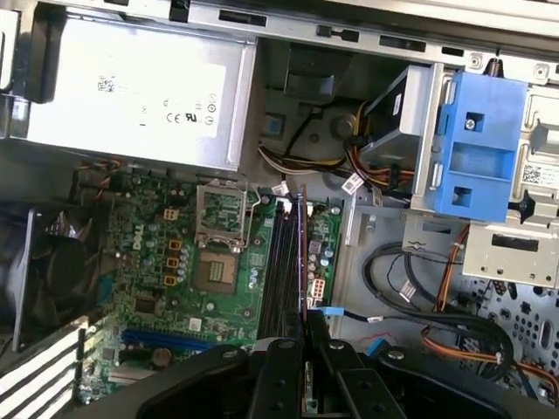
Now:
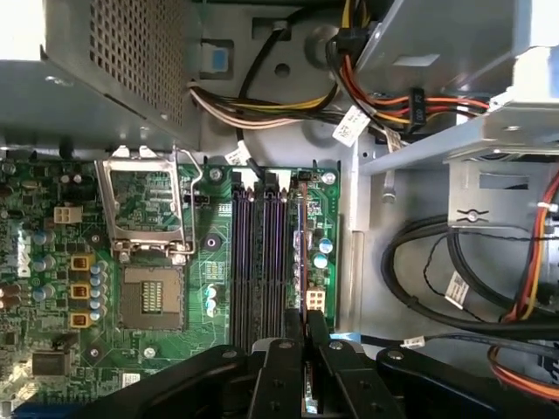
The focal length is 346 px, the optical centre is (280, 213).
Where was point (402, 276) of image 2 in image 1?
[374, 276]
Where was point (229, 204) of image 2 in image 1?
[271, 219]
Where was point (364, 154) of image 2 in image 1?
[360, 198]
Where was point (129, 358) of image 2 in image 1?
[196, 308]
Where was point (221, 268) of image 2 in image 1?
[261, 258]
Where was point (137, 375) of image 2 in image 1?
[199, 320]
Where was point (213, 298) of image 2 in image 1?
[255, 277]
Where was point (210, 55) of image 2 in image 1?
[270, 122]
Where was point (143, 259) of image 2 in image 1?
[214, 247]
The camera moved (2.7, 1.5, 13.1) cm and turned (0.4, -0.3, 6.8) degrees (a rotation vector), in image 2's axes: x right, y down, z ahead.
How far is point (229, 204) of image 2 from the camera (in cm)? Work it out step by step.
Match in image 1: (271, 219)
Lens distortion: small
With the camera's turn undone = (271, 219) rotated by (-0.4, 0.3, -6.8) degrees = (274, 222)
Shift in x = 274 - 229 = 45 px
Pixels from centre = 274 - 280 = -6 px
Depth = (focal length * move right - pixels from centre * move ahead) / shift = (346 * 2.7 - (-6) * 13.1) / 45 = (934.2 - (-78.6)) / 45 = 1012.8 / 45 = 22.5 cm
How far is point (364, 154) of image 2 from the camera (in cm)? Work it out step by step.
Match in image 1: (360, 198)
Lens distortion: small
With the camera's turn undone = (360, 198) rotated by (-0.4, 0.3, -6.8) degrees = (360, 191)
Shift in y = 191 - 154 = 37 px
Pixels from centre = 191 - 213 = -22 px
Depth = (focal length * move down - pixels from centre * move ahead) / shift = (346 * 1.5 - (-22) * 13.1) / 37 = (519 - (-288.2)) / 37 = 807.2 / 37 = 21.8 cm
